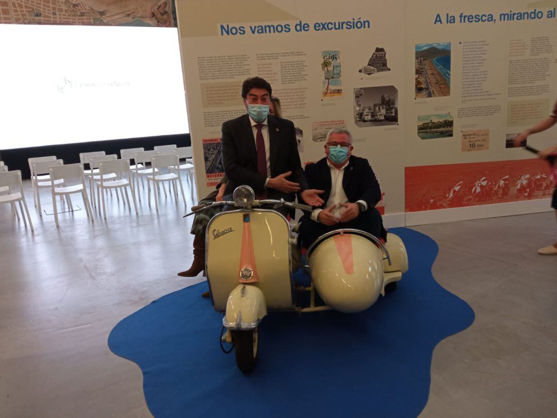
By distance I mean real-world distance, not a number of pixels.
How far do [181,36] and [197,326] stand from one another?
2770 millimetres

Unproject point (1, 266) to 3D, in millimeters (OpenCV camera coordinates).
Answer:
(-2944, 606, 4477)

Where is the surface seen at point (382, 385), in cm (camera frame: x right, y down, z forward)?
(53, 90, 214)

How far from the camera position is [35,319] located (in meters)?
3.19

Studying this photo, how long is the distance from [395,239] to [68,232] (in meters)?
4.44

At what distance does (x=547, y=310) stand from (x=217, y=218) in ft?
7.40

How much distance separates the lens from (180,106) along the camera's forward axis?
11.9m

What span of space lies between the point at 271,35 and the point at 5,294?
136 inches

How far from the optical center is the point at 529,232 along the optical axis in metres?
4.39

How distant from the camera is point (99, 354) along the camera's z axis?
2648 mm

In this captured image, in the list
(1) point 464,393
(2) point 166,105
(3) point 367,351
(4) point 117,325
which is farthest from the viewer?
(2) point 166,105

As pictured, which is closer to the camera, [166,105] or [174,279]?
[174,279]

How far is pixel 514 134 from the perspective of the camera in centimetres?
498

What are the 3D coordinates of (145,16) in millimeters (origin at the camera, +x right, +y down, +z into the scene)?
(-3517, -5088, 11141)

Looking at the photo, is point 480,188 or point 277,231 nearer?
point 277,231

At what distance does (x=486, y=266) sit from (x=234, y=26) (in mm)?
3245

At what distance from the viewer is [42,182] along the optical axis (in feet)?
24.1

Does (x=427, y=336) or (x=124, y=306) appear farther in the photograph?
(x=124, y=306)

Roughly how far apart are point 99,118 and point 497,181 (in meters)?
9.67

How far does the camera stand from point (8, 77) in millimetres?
10156

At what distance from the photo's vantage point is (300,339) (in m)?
2.63

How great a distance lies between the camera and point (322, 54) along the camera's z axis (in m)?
4.41

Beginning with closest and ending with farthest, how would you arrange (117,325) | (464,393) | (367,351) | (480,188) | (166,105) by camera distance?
(464,393) → (367,351) → (117,325) → (480,188) → (166,105)
